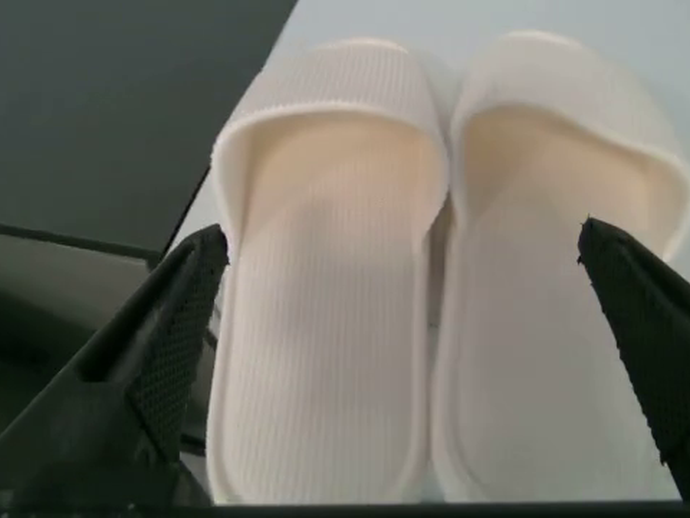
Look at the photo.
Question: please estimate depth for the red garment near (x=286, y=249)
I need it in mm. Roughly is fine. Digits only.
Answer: Red garment not visible

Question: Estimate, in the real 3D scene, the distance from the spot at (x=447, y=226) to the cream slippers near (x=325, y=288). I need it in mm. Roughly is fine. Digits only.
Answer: 67

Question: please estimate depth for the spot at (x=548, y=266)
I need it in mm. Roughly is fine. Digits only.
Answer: 207

